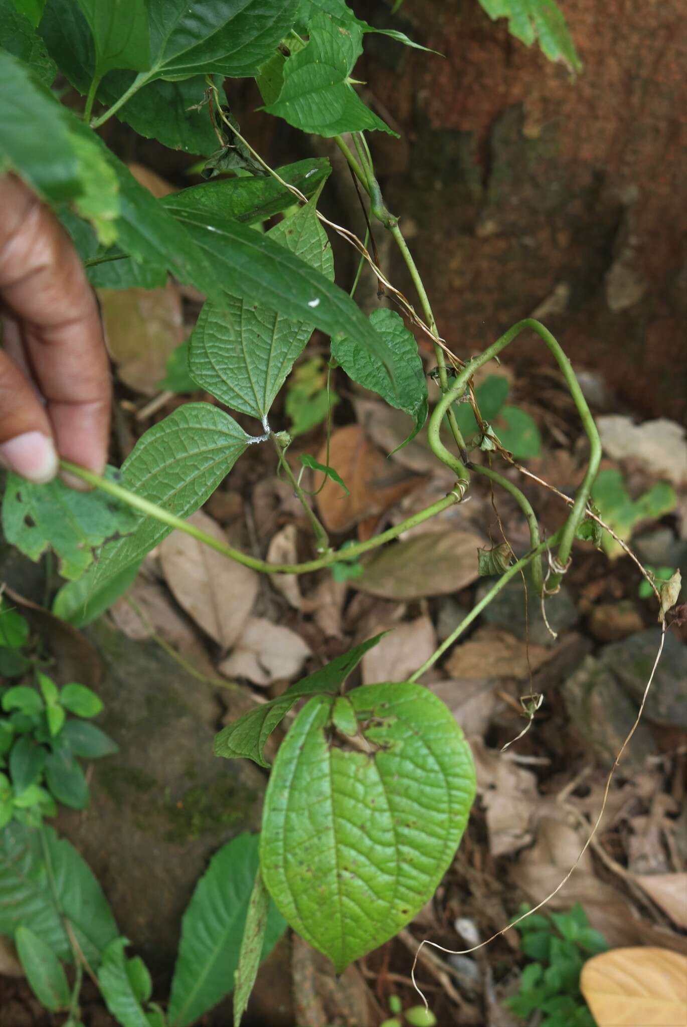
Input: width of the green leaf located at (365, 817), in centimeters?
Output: Probably around 6.9 cm.
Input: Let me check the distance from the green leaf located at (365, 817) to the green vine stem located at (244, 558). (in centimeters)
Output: Estimated: 10.1 cm.
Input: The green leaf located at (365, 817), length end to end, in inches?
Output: around 3.9 in
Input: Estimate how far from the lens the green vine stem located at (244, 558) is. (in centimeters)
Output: About 38.8 cm.
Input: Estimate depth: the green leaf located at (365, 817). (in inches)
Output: 15.2 in from the camera.
